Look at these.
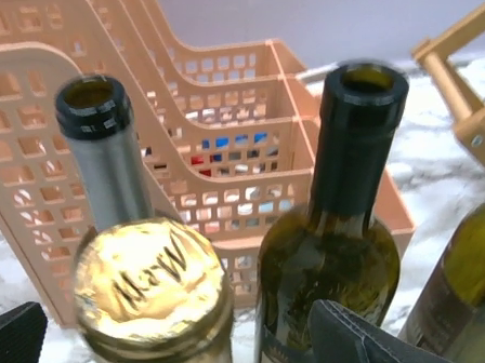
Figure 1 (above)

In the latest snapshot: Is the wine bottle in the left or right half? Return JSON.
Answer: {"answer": "right"}
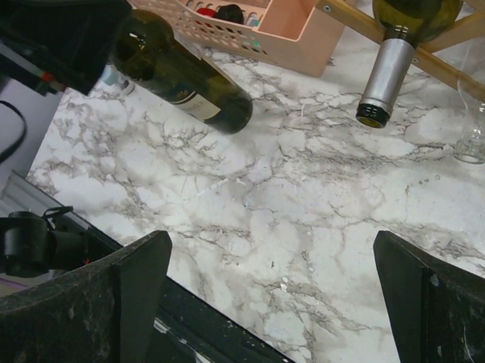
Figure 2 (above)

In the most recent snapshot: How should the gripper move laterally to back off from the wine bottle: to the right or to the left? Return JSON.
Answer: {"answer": "right"}
